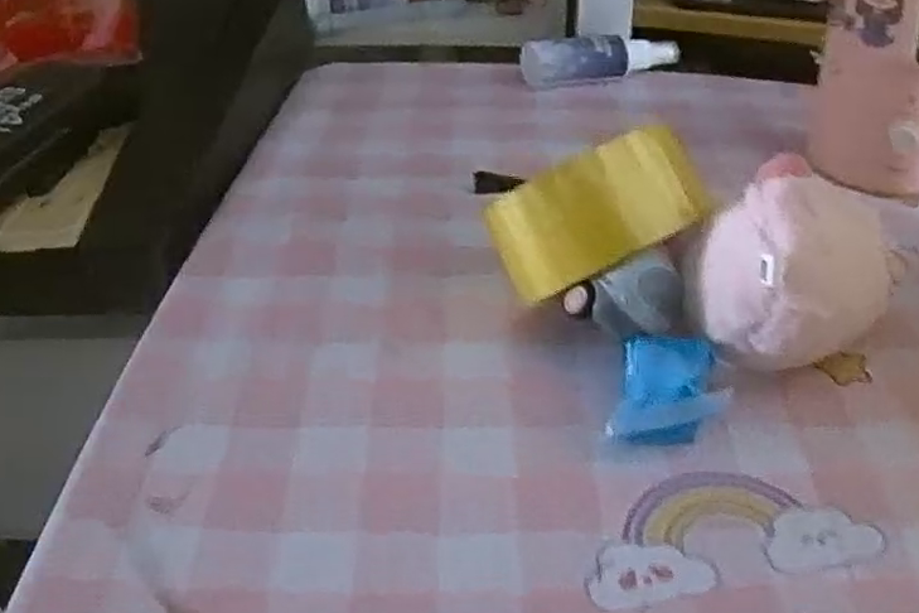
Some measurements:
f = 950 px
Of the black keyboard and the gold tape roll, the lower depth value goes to the gold tape roll.
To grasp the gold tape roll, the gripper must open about 0.05 m.
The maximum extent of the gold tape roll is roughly 0.09 m.
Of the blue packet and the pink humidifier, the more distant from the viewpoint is the pink humidifier.
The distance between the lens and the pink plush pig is 0.32 m.
